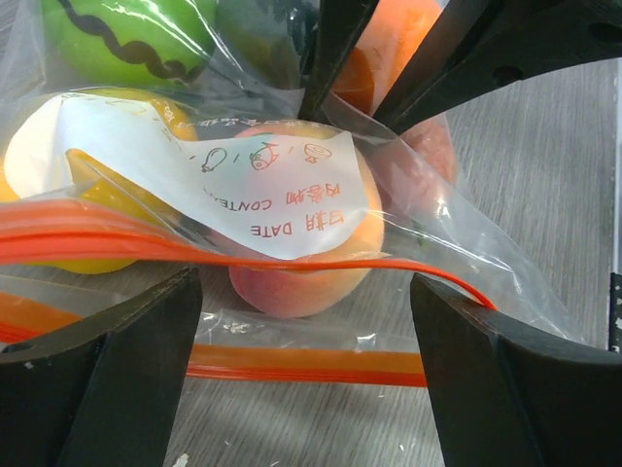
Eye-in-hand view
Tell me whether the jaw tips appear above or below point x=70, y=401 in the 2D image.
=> above
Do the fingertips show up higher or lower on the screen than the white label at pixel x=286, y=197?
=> lower
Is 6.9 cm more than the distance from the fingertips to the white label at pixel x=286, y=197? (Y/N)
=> Y
